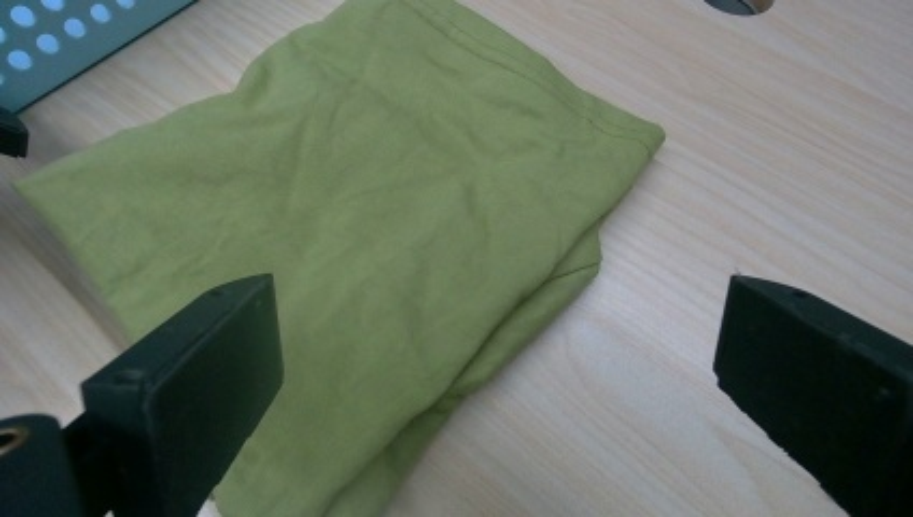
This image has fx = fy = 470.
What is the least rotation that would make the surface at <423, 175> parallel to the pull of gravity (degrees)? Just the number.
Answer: 86
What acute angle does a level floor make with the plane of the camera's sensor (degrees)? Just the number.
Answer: 26
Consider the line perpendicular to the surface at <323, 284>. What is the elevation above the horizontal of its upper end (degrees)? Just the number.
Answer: 69
